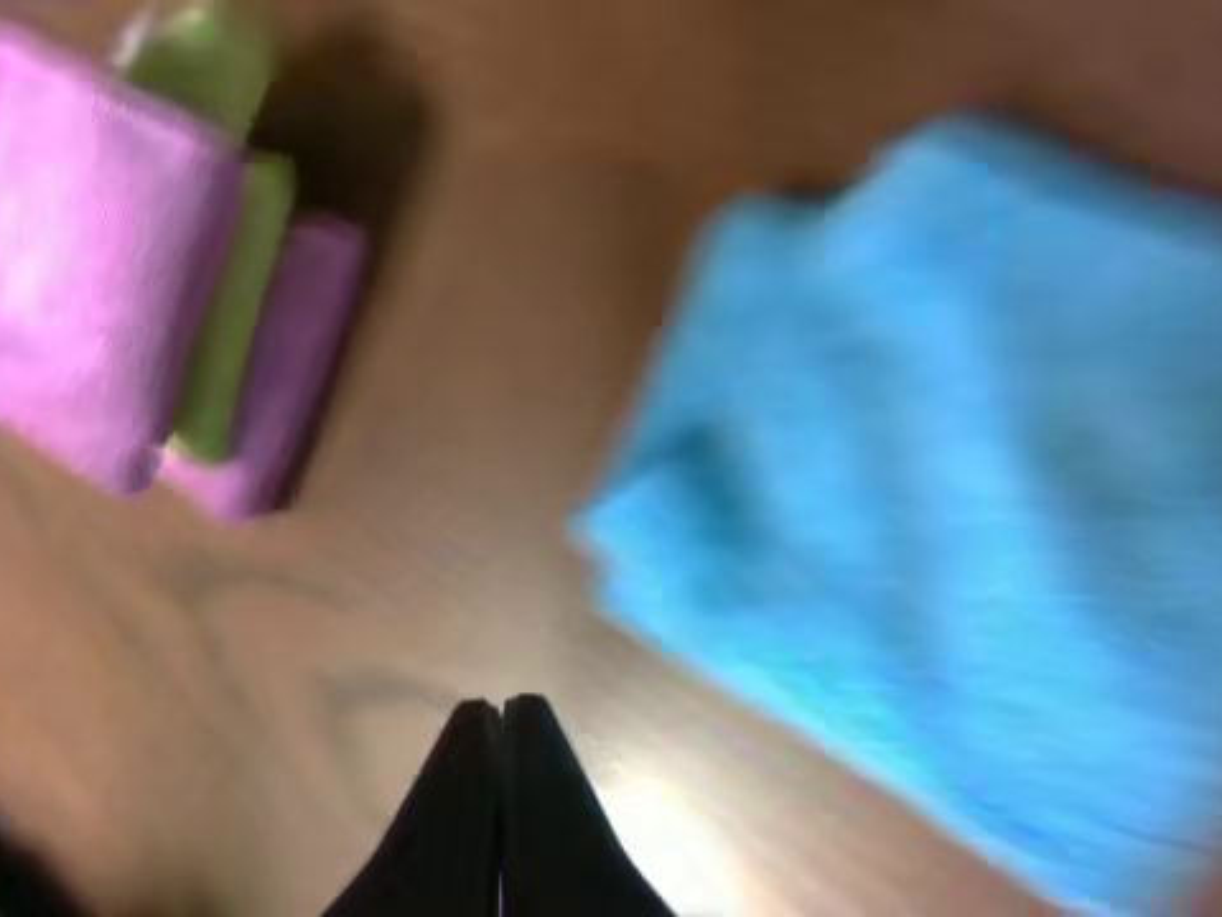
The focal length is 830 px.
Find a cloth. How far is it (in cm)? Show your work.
Position in the image: (958, 431)
Edge pixels: (878, 781), (1139, 180)
Span in the image = √((1139 - 878)² + (781 - 180)²) = 655 px
Real span ≈ 15.9 cm
Depth = focal length × real span / span in the image = 830 × 15.9 / 655 = 20.1 cm
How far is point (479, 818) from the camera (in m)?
0.065
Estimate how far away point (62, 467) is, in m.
0.405
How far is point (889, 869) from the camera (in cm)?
21.6
